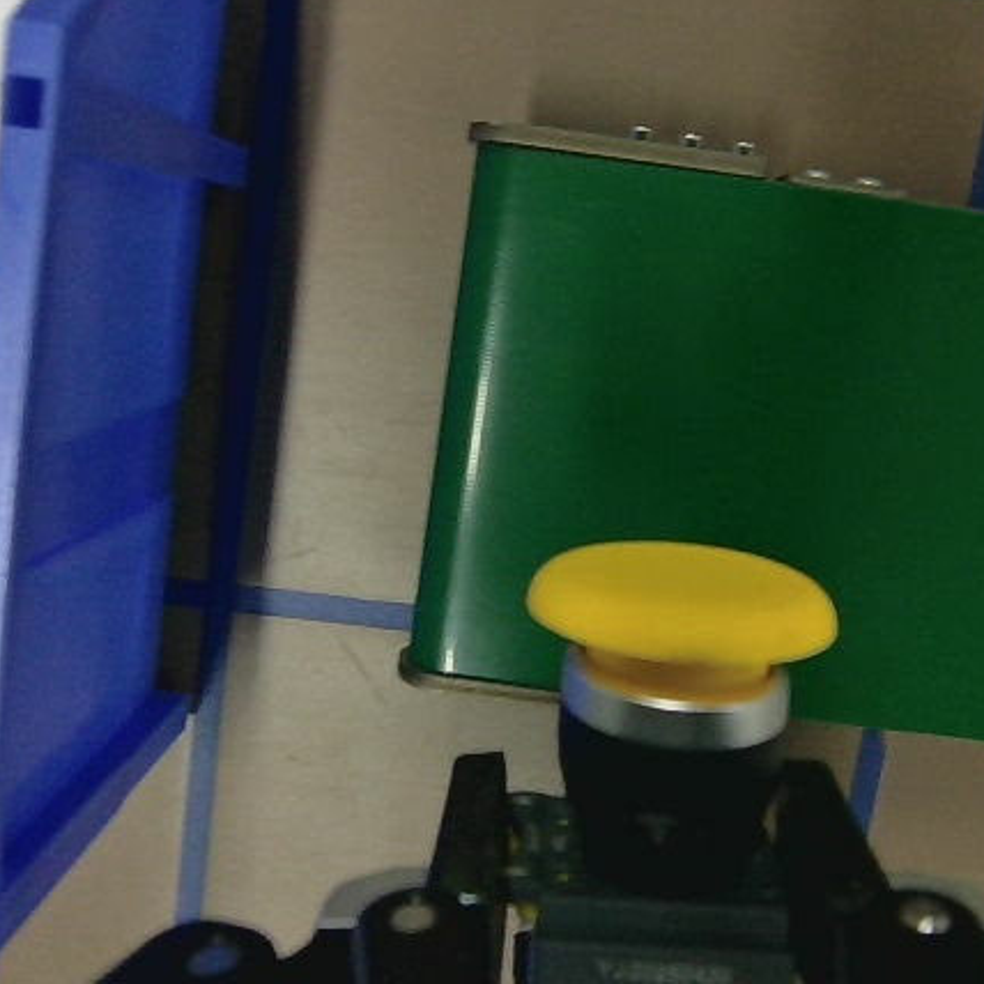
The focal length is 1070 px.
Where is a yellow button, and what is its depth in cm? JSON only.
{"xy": [697, 605], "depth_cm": 14.7}
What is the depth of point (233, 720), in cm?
38.6
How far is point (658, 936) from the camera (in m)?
0.133
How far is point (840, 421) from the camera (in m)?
0.303
